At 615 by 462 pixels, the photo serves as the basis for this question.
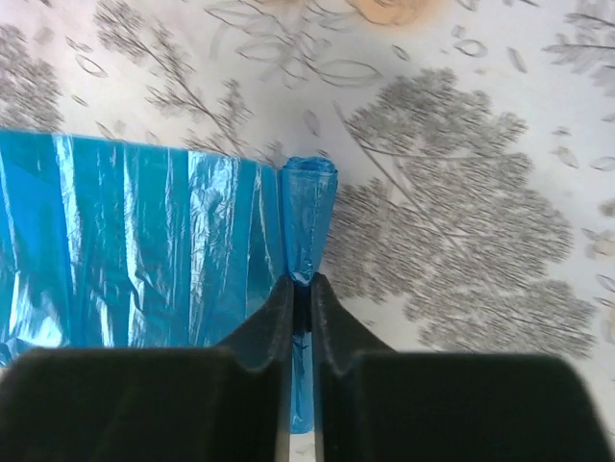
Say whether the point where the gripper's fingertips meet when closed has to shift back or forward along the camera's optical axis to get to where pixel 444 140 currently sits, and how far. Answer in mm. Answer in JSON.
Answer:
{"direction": "back", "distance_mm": 19}

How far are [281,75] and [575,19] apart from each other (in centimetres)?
9.4

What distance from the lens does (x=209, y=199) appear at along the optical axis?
147 millimetres

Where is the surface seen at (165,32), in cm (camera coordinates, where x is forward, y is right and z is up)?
(13.4, -5.1, 7.3)

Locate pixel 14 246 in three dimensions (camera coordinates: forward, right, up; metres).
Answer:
(0.162, -0.127, -0.005)

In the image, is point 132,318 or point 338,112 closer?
point 338,112

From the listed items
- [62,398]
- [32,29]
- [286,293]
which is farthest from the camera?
[32,29]

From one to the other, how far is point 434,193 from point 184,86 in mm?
100

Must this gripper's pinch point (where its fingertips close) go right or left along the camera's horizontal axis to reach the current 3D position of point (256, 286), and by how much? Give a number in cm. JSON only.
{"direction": "left", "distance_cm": 1.9}

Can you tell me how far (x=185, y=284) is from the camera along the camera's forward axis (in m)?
0.16

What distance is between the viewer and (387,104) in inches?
5.12

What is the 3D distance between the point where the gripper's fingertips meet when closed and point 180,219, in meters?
0.06

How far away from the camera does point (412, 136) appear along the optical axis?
13.2 cm

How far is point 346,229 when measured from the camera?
0.14 metres

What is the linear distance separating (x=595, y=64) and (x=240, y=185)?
0.12 m

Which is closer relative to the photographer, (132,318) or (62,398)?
(62,398)

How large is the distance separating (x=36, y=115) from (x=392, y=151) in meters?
0.14

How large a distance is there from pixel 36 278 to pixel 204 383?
172 mm

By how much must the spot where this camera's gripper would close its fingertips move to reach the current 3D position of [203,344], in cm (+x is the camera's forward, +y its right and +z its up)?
(1.1, -4.3, -2.7)

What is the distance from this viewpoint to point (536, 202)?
0.13m

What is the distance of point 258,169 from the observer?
0.14 metres

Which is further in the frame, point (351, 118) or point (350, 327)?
point (351, 118)

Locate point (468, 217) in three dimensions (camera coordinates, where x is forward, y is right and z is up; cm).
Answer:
(13.7, 5.8, 0.7)

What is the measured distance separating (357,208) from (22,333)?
161 mm

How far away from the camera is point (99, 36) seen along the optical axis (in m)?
0.14

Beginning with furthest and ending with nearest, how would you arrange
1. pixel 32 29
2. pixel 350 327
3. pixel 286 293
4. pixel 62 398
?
pixel 32 29 > pixel 286 293 > pixel 350 327 > pixel 62 398

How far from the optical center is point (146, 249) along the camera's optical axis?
155mm
